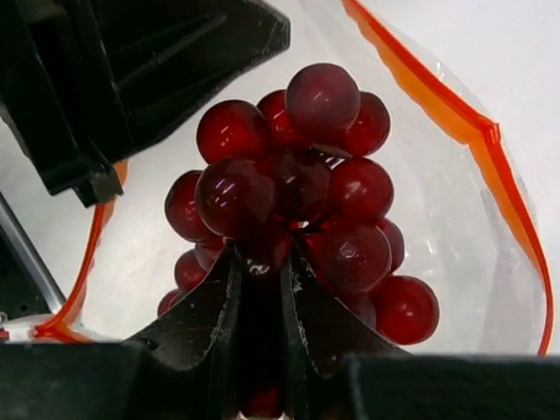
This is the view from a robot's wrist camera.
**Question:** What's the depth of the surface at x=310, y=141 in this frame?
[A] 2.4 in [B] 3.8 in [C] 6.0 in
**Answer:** C

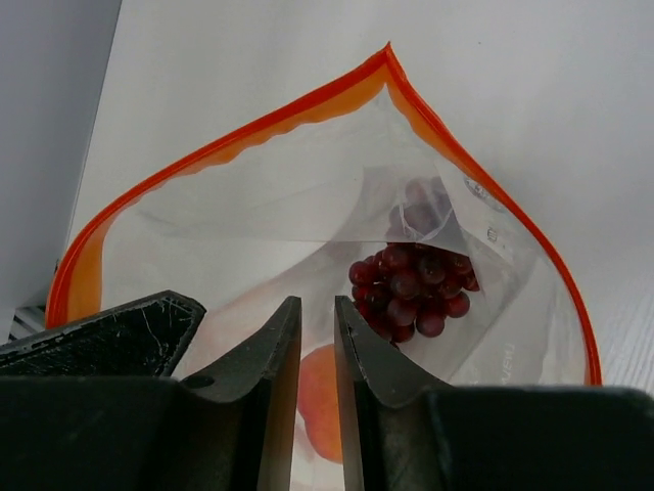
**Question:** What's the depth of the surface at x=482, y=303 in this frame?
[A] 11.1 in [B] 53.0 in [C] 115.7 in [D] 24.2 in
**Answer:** A

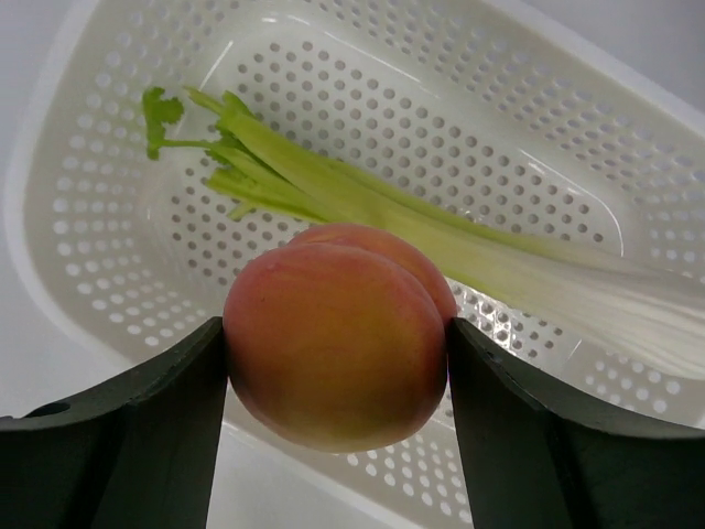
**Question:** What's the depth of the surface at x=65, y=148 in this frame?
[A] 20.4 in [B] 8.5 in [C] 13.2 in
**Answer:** B

